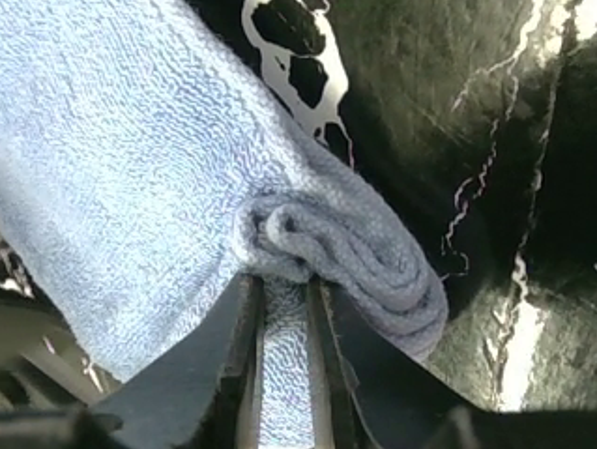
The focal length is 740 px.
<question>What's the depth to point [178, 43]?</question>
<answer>Roughly 136 millimeters from the viewpoint.</answer>
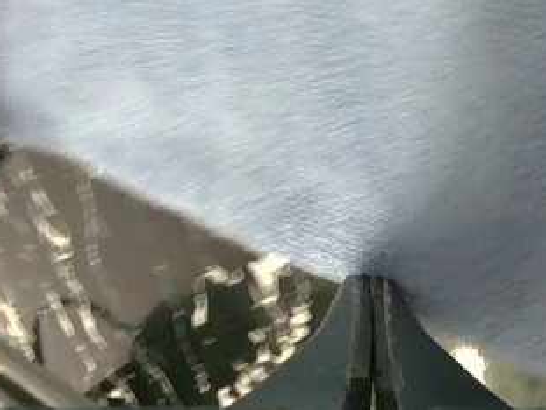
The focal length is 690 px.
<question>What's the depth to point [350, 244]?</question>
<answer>Roughly 148 millimeters from the viewpoint.</answer>
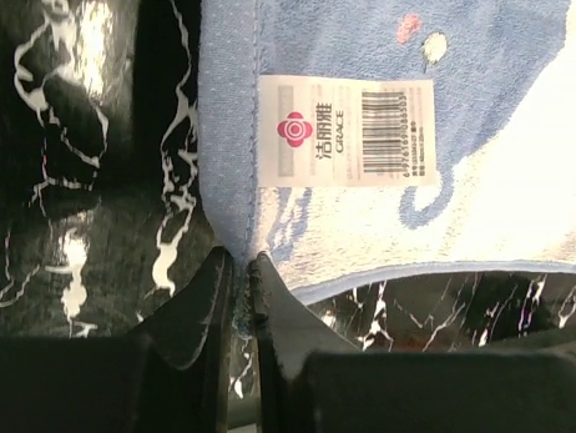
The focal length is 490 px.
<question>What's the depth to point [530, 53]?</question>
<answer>Roughly 241 millimeters from the viewpoint.</answer>
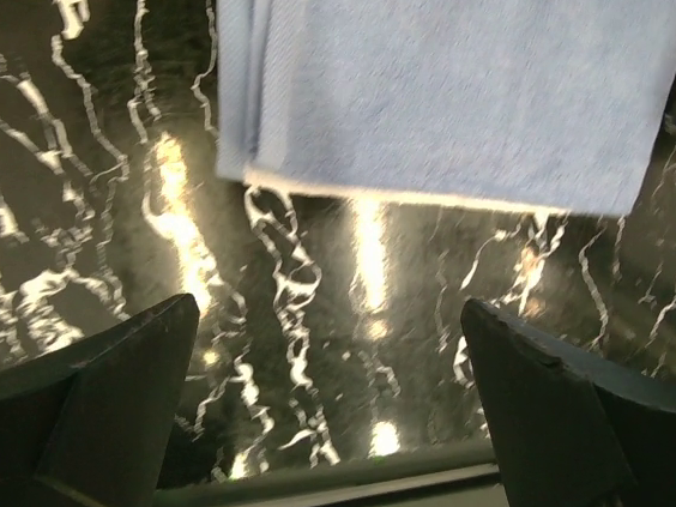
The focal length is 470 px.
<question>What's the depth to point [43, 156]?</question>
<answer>Roughly 237 millimeters from the viewpoint.</answer>
